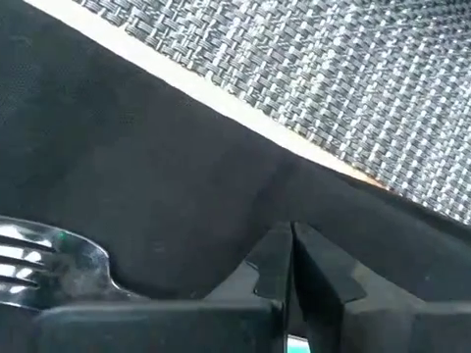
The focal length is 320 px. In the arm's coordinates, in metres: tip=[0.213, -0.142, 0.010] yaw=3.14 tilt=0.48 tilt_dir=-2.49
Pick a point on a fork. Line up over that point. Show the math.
Fork: pixel (14, 260)
Where the gripper would land: (262, 220)
Offset right in the image: about -0.089 m
Offset up in the image: about -0.008 m
Image right, in the arm's axes = (cos(yaw), sin(yaw)) = (cos(3.14), sin(3.14)) = (-1.000, 0.002)
Image up, in the arm's axes = (-sin(yaw), cos(yaw)) = (-0.002, -1.000)
Move = offset right * image right + offset up * image up = -0.089 * (-1.000, 0.002) + (-0.008) * (-0.002, -1.000) = (0.089, 0.008) m
Goal = tip + move = (0.213, -0.142) + (0.089, 0.008) = (0.302, -0.134) m
Distance to move = sqrt(0.089^2 + 0.008^2) = 0.089 m
Lined up to begin with (within 0.02 m)? 0.089 >= 0.02, so no
